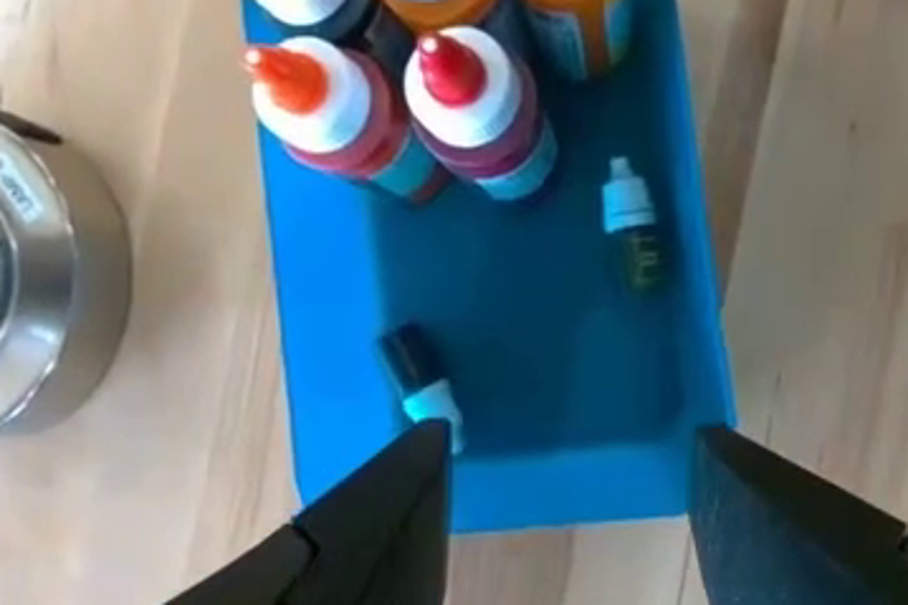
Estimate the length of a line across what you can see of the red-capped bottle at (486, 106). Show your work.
Physical size: about 3.2 cm
Edge pixels: (437, 156), (525, 69)
Apparent size = sqrt((525 - 437)^2 + (156 - 69)^2) = 124 px
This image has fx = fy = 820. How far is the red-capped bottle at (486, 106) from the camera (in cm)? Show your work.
Distance = focal length * physical size / apparent size = 820 * 3.2 / 124 = 21.2 cm
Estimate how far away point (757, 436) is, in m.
0.281
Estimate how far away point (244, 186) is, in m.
0.315
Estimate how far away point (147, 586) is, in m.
0.319
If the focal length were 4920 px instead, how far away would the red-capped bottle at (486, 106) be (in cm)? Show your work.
Distance = focal length * physical size / apparent size = 4920 * 3.2 / 124 = 127.0 cm
